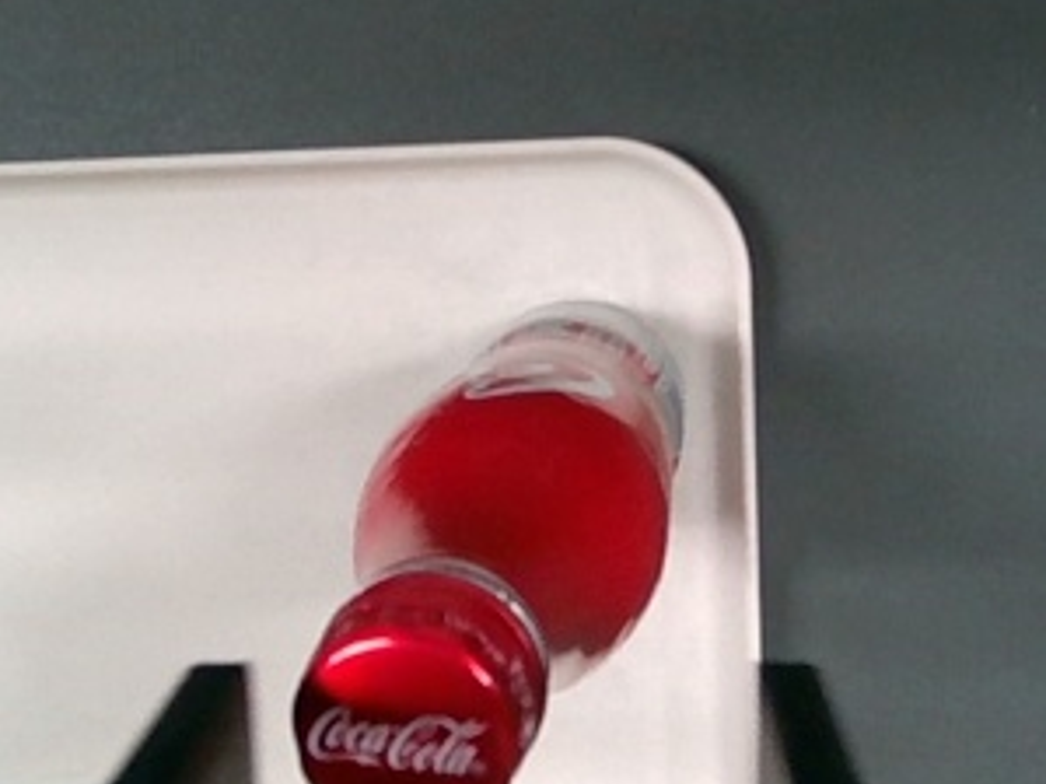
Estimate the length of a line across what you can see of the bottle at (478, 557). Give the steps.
True span ≈ 4.6 cm
Edge pixels: (368, 479), (610, 652)
Span in pixels = √((610 - 368)² + (652 - 479)²) = 297 px
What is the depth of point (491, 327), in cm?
32.7
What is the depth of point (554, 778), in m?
0.338
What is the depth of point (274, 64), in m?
0.327
